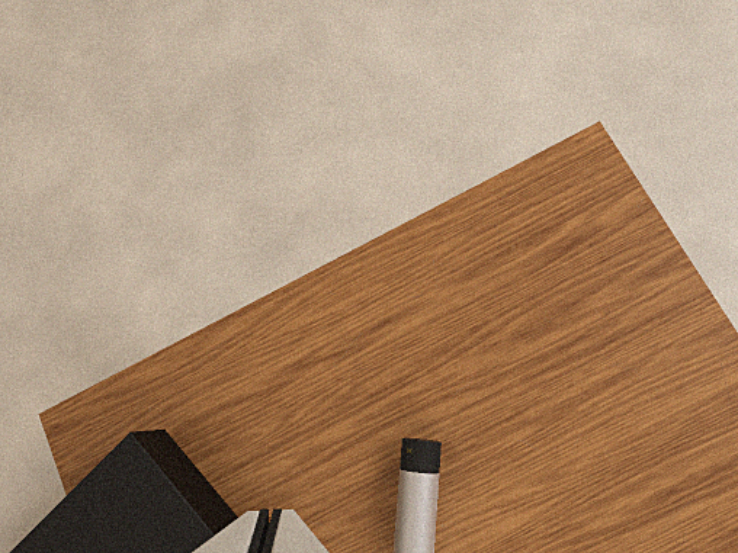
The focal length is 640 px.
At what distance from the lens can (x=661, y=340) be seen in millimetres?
342

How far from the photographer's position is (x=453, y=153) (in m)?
0.38

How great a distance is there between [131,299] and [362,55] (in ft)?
0.69

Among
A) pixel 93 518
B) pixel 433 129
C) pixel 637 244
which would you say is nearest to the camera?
pixel 93 518

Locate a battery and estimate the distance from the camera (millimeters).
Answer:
[417, 497], 325 millimeters

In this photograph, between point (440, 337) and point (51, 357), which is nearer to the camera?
point (440, 337)

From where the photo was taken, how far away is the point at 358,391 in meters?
0.36

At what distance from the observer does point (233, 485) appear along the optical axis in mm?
361

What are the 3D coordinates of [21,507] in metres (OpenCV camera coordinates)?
(-0.206, 0.137, 0.378)

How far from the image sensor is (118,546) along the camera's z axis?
0.32 m

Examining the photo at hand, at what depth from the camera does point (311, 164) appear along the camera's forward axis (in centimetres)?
39.3

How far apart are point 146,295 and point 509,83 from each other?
25.5cm

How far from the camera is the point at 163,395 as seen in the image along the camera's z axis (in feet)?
1.24

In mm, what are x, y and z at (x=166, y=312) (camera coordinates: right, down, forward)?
(-123, 22, 389)

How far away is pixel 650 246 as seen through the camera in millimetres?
353

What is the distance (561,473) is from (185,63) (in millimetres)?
341

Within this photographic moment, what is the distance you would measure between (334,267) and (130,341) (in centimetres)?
13.3
